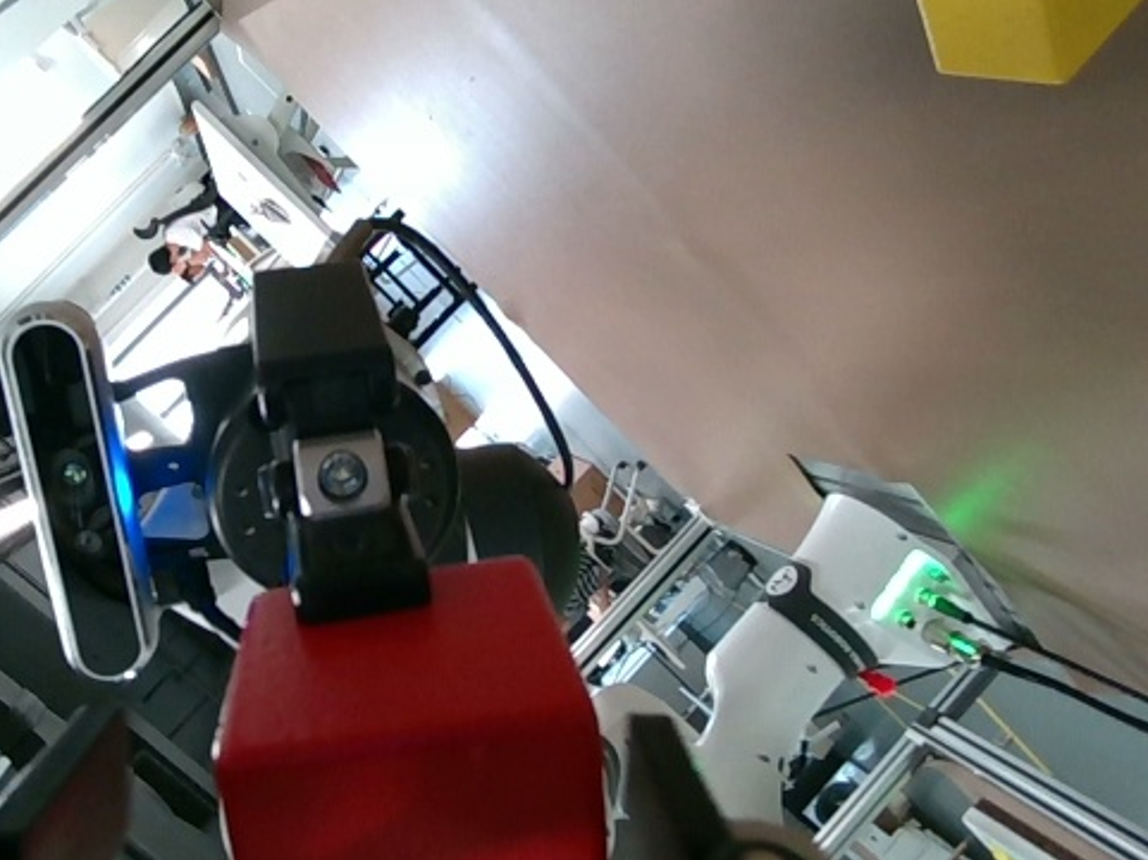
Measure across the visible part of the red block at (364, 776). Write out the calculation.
Physical size ≈ 6.3 cm
Edges: (220, 783), (599, 765)
Apparent size = √((599 − 220)² + (783 − 765)²) = 379 px
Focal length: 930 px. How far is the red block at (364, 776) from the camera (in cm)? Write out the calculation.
Depth = focal length × physical size / apparent size = 930 × 6.3 / 379 = 15.5 cm
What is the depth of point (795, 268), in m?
0.66
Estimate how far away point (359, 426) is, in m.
0.21
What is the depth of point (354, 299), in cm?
23.3
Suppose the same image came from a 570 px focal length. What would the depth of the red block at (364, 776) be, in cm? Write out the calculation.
Depth = focal length × physical size / apparent size = 570 × 6.3 / 379 = 9.5 cm
